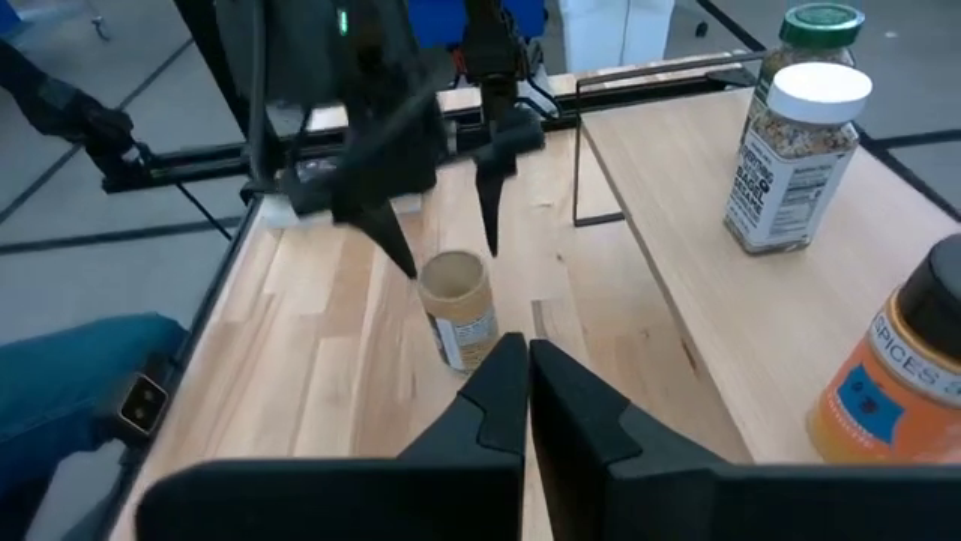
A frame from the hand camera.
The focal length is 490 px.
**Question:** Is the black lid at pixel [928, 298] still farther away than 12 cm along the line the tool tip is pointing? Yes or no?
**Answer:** No

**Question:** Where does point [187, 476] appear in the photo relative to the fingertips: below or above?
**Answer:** Below

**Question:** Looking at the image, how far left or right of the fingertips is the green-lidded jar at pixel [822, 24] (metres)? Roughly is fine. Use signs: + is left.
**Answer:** -0.20

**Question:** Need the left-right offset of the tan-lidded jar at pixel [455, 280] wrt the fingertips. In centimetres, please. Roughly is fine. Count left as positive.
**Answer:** +3

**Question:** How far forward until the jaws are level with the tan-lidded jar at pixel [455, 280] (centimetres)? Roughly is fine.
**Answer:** 27

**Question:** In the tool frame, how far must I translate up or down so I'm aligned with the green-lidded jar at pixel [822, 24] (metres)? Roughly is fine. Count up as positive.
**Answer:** +0.10

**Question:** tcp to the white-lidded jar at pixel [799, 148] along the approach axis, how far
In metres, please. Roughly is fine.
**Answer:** 0.17

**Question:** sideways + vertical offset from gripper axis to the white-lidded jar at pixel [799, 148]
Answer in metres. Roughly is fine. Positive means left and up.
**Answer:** -0.16, +0.03

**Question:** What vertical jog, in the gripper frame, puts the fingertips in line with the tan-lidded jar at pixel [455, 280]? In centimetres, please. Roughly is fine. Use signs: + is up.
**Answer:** -9

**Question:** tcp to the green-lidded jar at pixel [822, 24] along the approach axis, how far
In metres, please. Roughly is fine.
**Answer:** 0.24

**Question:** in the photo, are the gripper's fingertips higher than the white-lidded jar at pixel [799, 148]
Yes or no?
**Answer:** No

